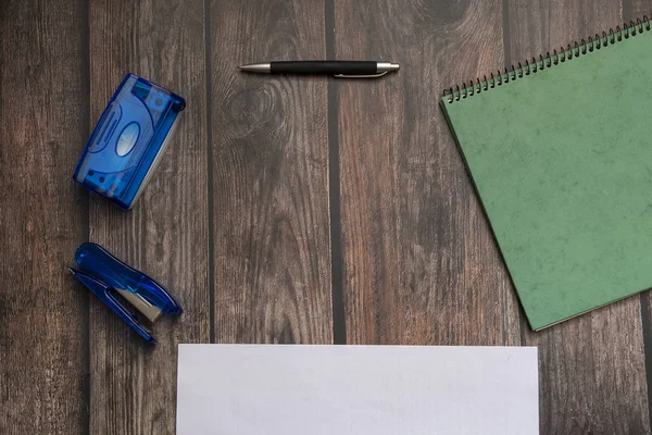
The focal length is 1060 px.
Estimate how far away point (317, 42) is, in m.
0.928
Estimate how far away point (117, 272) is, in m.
0.906
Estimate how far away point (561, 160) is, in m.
0.911
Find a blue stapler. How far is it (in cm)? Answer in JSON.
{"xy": [123, 286], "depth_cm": 90.5}
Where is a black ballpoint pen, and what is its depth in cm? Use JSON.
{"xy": [324, 67], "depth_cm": 91.8}
